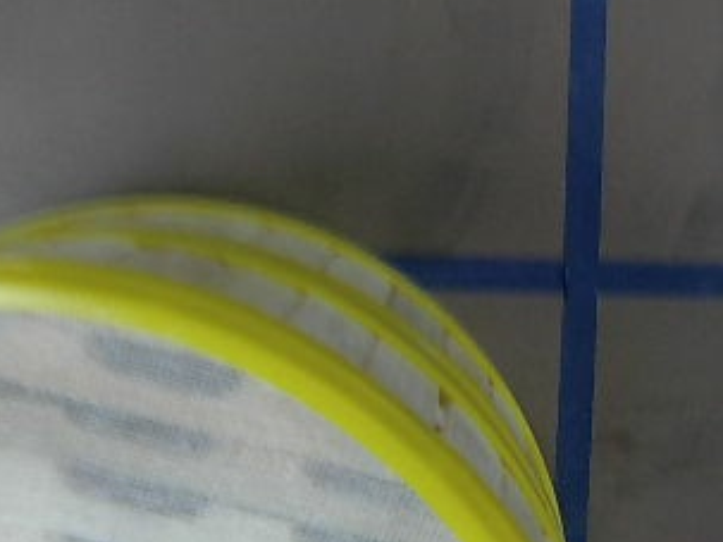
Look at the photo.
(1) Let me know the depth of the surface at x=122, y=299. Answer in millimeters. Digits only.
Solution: 196
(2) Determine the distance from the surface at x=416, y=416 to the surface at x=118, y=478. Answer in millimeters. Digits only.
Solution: 70
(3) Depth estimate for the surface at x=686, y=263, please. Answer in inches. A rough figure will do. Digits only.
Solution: 12
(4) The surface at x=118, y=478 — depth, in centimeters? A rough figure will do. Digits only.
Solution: 24
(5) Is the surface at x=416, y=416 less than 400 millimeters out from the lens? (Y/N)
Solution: Y
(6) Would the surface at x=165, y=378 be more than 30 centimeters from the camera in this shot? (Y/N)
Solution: N
